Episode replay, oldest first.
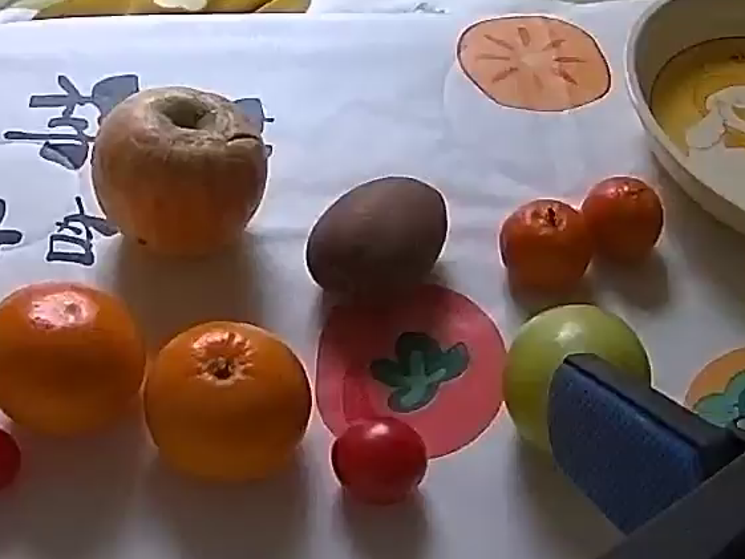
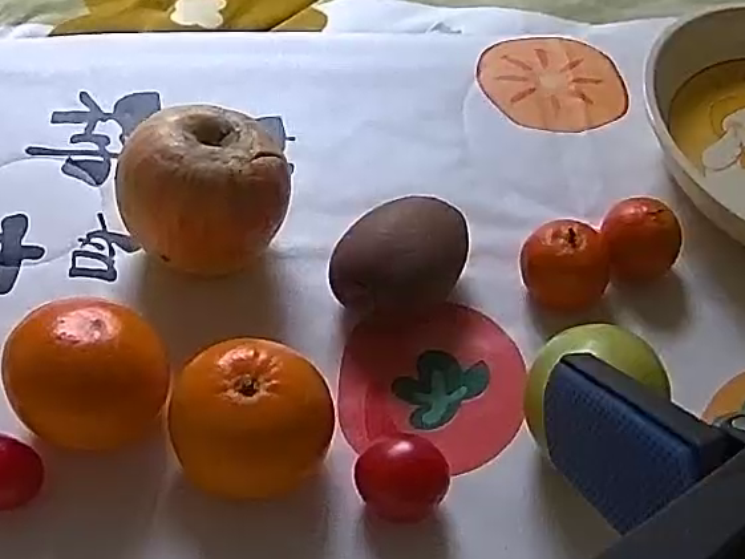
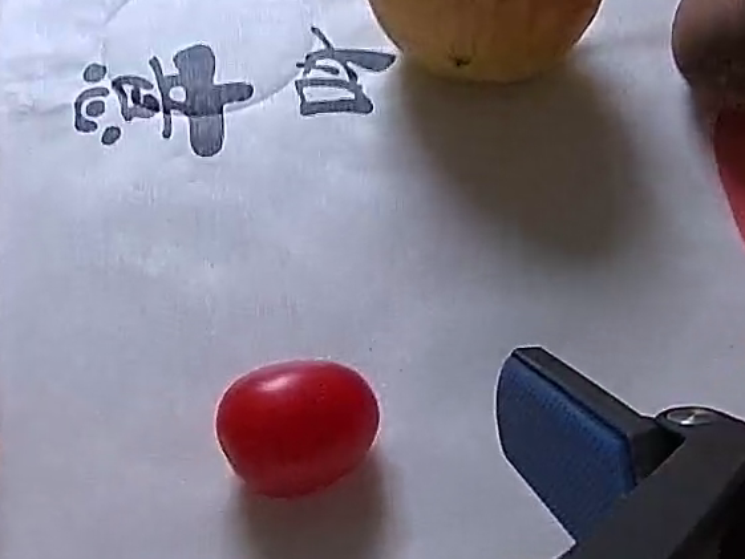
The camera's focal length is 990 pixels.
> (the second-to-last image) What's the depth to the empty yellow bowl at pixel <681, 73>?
~49.5 cm.
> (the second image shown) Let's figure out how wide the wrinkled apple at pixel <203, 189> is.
~7.3 cm.
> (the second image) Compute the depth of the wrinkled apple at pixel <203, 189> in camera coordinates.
~39.4 cm.
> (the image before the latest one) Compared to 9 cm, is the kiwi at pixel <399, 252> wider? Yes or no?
No.
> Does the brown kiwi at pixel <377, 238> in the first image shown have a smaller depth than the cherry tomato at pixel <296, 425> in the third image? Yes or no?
No.
